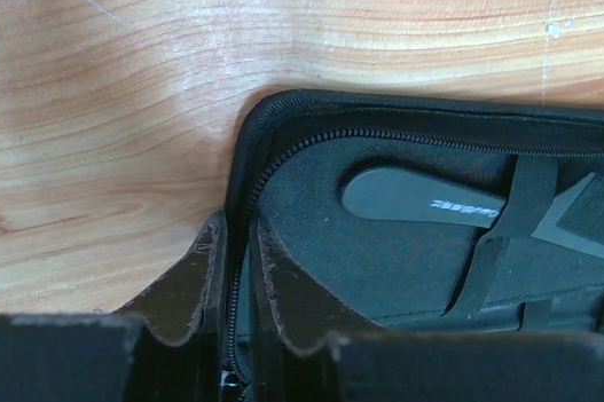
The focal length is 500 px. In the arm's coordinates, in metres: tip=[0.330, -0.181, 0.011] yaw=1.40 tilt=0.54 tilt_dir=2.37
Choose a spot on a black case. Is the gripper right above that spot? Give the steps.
Black case: pixel (429, 276)
Where the gripper would land: (235, 218)
Gap right in the picture ≈ 0.075 m
Gap up in the picture ≈ -0.036 m
Picture right, in the arm's axes = (cos(yaw), sin(yaw)) = (cos(1.40), sin(1.40)) = (0.170, 0.985)
Picture up, in the arm's axes = (-sin(yaw), cos(yaw)) = (-0.985, 0.170)
Move = gap right × picture right + gap up × picture up = 0.075 × (0.170, 0.985) + (-0.036) × (-0.985, 0.170) = (0.048, 0.068) m
Target = tip + move = (0.330, -0.181) + (0.048, 0.068) = (0.378, -0.113) m
Distance to move = √(0.048² + 0.068²) = 0.083 m
Lined up (within 0.02 m)? 0.083 ≥ 0.02, so no
